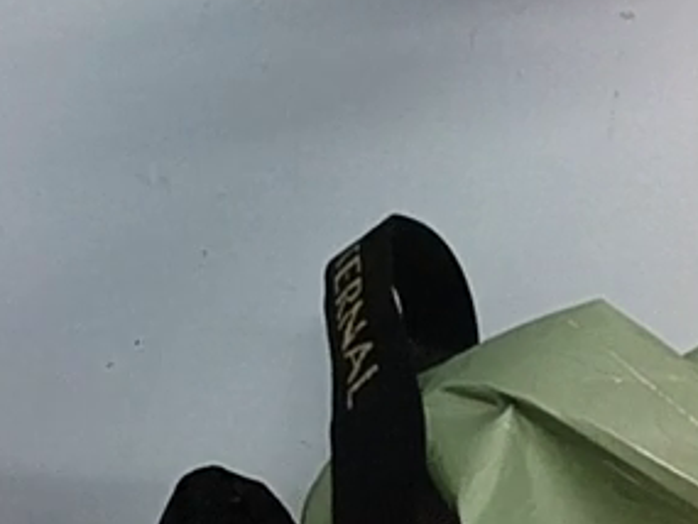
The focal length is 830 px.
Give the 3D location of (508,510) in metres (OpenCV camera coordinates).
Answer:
(0.028, 0.043, 0.140)

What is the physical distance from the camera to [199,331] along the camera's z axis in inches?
11.50

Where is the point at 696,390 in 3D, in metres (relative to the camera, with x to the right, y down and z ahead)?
(0.063, 0.024, 0.141)

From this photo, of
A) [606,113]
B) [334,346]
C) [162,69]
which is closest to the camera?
[334,346]

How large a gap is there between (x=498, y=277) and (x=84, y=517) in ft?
0.523

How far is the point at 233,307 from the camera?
29.3 cm

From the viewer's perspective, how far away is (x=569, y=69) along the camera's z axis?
1.000 feet

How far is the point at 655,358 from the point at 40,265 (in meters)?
0.266

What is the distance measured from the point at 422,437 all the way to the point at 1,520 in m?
0.195

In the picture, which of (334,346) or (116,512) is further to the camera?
(116,512)

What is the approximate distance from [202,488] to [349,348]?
0.048 m

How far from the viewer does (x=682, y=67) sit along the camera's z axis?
0.289 m

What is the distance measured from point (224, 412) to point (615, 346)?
15.7 cm

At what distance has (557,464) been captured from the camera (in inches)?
5.65

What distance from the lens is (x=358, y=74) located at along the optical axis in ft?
1.106

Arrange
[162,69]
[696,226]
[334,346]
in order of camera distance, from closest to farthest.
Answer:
[334,346], [696,226], [162,69]

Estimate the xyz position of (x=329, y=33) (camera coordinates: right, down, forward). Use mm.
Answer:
(-8, -101, 357)

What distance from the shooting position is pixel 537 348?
0.149m

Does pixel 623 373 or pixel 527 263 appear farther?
pixel 527 263

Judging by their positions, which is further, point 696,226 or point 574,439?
point 696,226

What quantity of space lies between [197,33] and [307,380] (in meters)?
0.200

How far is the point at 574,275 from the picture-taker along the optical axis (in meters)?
0.258

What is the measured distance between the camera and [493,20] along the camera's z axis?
330 mm
